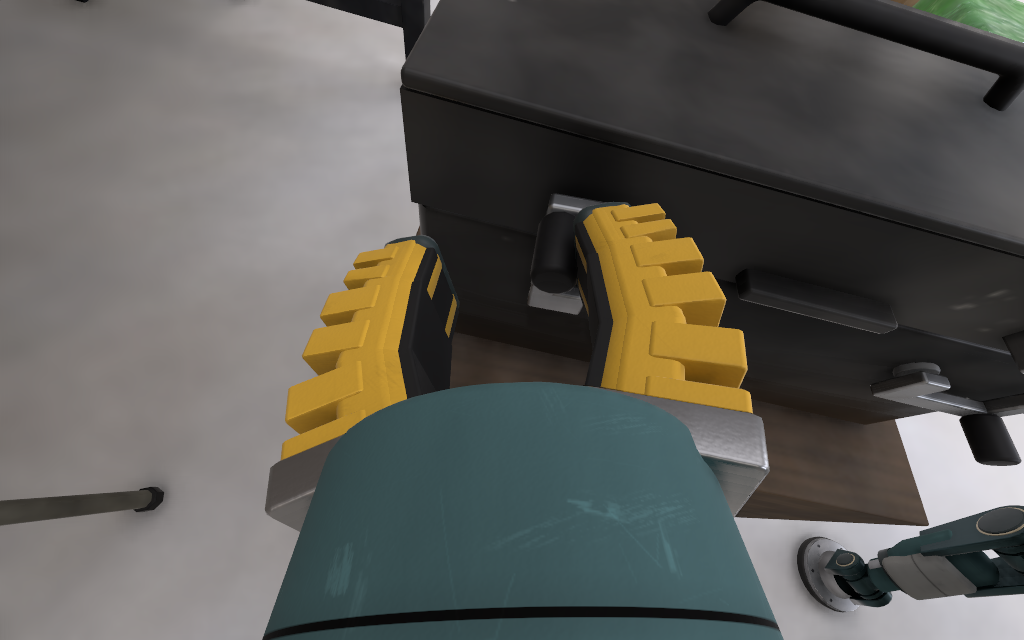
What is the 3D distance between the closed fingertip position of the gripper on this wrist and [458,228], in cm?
6.0

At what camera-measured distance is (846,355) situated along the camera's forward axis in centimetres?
20.4

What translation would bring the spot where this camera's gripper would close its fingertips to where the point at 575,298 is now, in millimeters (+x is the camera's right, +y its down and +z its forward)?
(31, 2, 59)

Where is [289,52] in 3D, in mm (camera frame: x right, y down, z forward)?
(-562, -676, 922)

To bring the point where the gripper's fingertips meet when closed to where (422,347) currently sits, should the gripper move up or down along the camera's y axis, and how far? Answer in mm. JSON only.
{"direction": "down", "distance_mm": 20}

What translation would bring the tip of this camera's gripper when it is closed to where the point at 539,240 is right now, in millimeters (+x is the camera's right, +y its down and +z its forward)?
(10, -14, 7)

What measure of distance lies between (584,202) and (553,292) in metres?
0.034

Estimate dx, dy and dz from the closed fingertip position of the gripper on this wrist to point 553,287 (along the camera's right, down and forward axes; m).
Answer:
(0.014, 0.002, 0.006)

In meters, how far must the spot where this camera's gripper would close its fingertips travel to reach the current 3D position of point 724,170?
0.078

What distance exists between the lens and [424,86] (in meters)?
0.111

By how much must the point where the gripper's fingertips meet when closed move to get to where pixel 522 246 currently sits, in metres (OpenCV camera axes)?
(0.005, -0.021, 0.051)

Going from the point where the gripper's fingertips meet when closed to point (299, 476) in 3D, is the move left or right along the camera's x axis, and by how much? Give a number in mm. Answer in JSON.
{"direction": "left", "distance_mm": 35}

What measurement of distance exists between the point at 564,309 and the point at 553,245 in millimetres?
70

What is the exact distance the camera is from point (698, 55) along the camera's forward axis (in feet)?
0.467

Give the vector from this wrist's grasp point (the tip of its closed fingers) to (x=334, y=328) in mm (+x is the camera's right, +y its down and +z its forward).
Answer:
(-43, 15, -29)

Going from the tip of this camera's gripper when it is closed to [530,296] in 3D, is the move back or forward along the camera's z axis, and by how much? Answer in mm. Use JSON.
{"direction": "forward", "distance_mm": 63}

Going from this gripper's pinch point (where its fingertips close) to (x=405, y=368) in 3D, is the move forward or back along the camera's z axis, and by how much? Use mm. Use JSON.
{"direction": "back", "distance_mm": 39}

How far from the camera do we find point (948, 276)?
0.142 m

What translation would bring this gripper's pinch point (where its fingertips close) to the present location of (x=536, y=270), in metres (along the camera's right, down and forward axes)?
(0.008, -0.003, 0.001)
